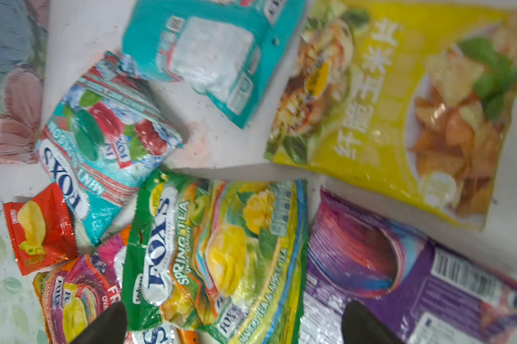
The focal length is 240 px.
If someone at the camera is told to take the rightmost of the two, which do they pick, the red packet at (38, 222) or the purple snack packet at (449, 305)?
The purple snack packet

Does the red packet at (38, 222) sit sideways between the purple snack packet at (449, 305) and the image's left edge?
Yes

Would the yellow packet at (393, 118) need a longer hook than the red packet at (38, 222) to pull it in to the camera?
No

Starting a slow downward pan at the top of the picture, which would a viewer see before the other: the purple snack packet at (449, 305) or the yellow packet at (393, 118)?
The yellow packet

